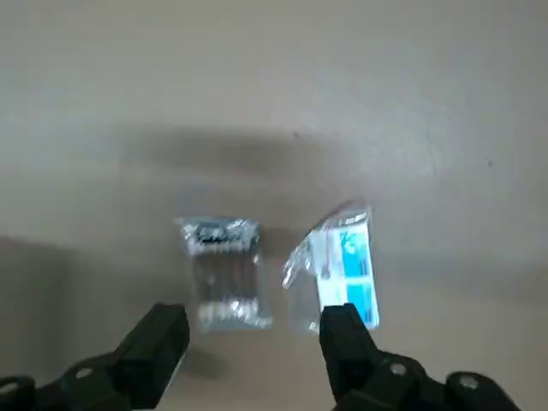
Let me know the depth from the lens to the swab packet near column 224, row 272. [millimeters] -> About 322 mm.
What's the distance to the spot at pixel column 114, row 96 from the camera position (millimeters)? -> The depth is 302 mm.
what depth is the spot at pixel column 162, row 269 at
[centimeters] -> About 32.7 cm from the camera.
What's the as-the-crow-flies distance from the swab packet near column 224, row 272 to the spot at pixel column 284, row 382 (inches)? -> That's roughly 5.1 in.
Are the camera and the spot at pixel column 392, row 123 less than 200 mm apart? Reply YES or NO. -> NO
